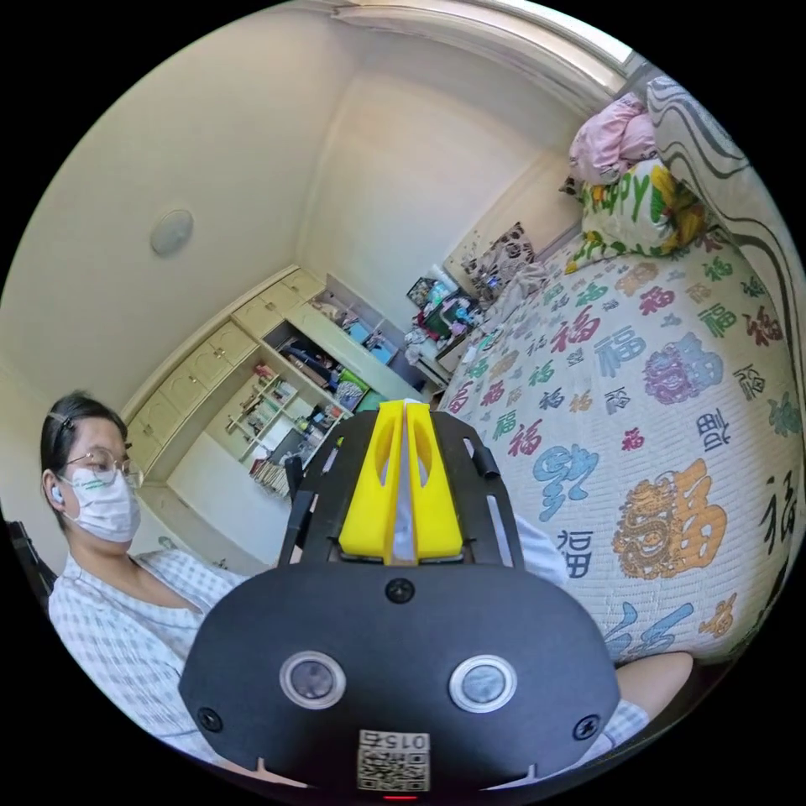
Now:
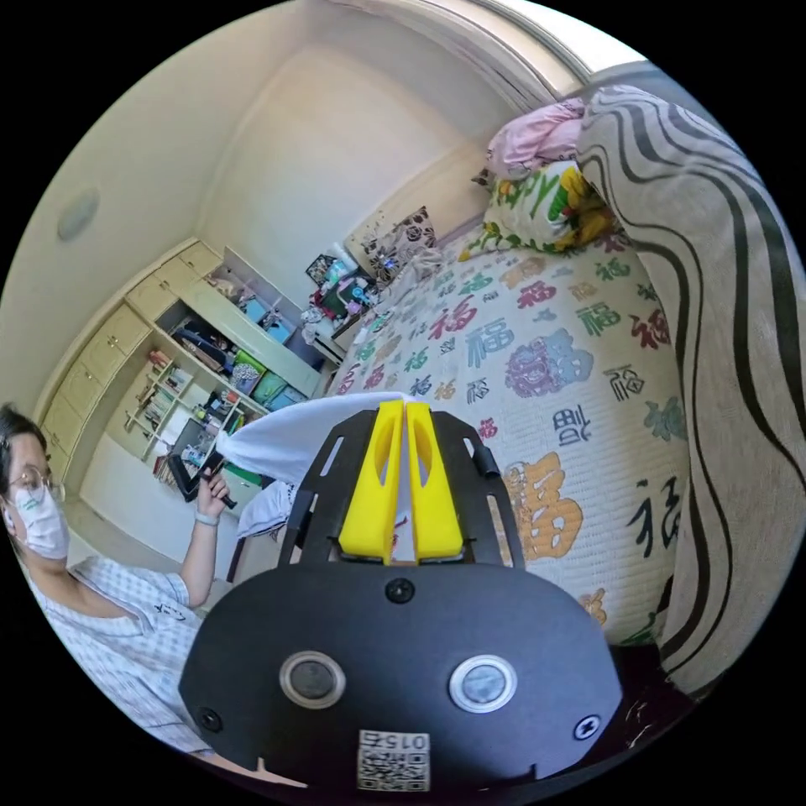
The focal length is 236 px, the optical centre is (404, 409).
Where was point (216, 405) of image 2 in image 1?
[319, 418]
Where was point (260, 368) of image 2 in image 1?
[364, 386]
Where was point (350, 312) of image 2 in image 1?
[454, 333]
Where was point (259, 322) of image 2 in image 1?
[363, 343]
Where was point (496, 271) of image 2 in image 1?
[609, 280]
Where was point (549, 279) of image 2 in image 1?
[665, 283]
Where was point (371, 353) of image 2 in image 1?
[484, 370]
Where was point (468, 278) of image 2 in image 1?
[581, 289]
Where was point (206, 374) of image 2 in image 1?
[312, 389]
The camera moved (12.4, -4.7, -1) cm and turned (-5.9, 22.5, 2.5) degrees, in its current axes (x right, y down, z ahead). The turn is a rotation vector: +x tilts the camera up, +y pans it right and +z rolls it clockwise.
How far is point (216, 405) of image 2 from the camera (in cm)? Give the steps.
Match in image 1: (319, 418)
Lens distortion: too large to triangulate
Depth: about 270.0 cm
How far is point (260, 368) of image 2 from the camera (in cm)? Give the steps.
Match in image 1: (364, 386)
Lens distortion: too large to triangulate
Depth: about 301.2 cm
